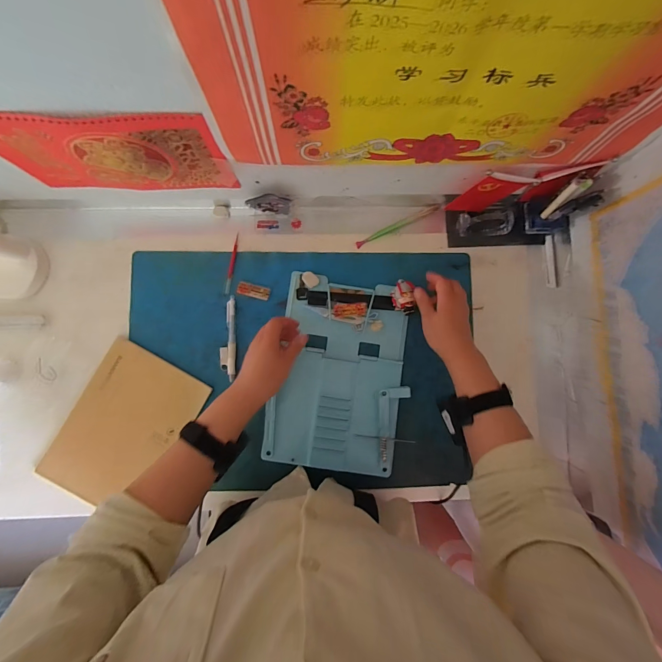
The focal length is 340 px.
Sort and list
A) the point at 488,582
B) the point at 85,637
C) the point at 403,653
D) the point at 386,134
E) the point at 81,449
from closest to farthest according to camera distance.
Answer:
the point at 403,653
the point at 85,637
the point at 488,582
the point at 386,134
the point at 81,449

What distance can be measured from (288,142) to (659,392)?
1.741 feet

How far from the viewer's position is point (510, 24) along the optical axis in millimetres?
261

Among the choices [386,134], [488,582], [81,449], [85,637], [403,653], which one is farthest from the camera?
[81,449]

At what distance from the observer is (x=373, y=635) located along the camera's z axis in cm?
21.3

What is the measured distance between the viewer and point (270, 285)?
56.9cm

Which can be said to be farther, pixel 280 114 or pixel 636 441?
pixel 636 441

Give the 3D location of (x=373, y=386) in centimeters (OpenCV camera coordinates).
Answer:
(7.0, 9.0, 54.8)

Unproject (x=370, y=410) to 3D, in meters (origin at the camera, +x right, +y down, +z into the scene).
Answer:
(0.062, 0.125, 0.541)

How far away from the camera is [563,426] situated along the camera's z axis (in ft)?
1.858

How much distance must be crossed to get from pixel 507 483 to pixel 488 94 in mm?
393

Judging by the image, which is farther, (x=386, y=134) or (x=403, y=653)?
(x=386, y=134)

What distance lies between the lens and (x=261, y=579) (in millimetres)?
250

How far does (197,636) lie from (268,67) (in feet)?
1.399

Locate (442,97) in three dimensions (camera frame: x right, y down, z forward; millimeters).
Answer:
(113, -236, 338)

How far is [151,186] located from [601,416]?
729 mm

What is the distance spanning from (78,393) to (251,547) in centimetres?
43.8

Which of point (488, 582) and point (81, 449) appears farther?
point (81, 449)

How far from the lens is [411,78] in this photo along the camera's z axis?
314mm

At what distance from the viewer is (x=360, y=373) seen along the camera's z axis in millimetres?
556

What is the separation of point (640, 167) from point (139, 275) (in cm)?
72.8

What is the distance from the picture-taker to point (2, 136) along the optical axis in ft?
1.259

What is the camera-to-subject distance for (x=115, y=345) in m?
0.552
